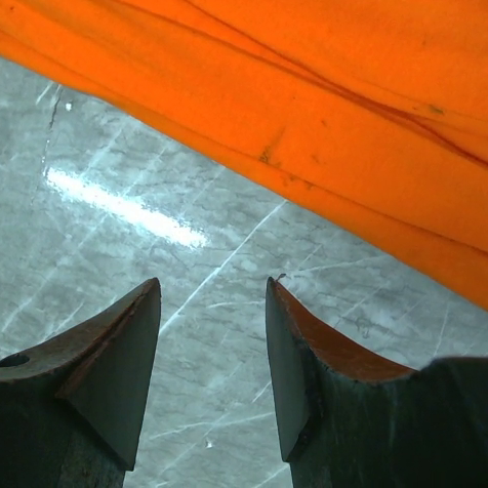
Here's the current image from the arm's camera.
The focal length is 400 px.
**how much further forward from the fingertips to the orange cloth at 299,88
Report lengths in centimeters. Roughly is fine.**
12 centimeters.

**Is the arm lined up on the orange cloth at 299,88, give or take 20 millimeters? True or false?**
False.

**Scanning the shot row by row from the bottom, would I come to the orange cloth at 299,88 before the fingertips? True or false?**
False.

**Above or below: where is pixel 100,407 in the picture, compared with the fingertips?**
Below.

